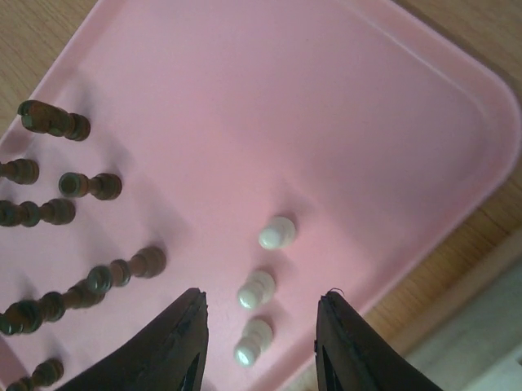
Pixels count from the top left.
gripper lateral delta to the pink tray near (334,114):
Right by 0.034 metres
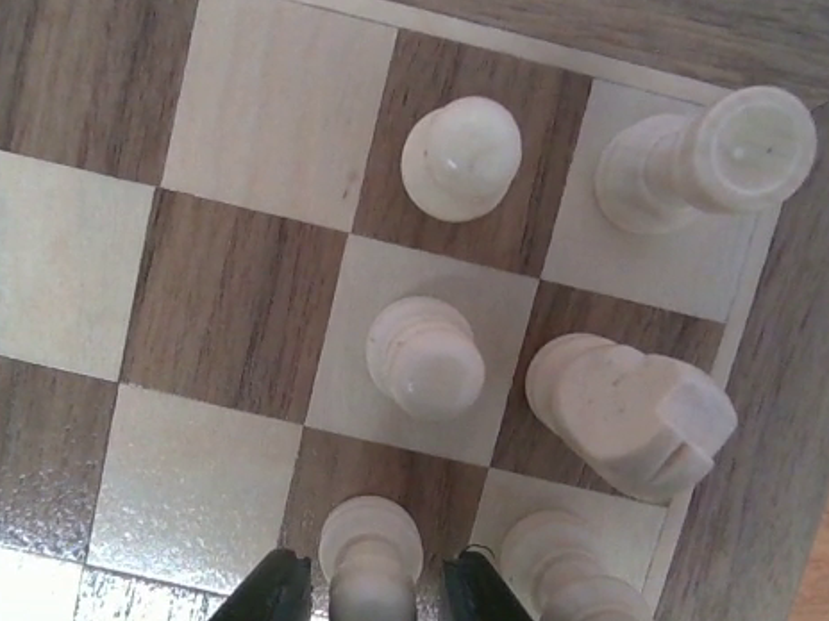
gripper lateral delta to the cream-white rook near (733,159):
Right by 0.038 metres
